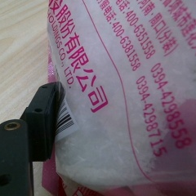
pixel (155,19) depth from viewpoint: 0.06 metres.
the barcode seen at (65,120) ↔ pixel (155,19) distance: 0.05 metres.
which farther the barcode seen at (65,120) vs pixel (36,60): Pixel (36,60).
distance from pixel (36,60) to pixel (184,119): 0.11 metres.
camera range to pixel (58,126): 0.08 metres.
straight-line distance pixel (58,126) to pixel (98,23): 0.05 metres.
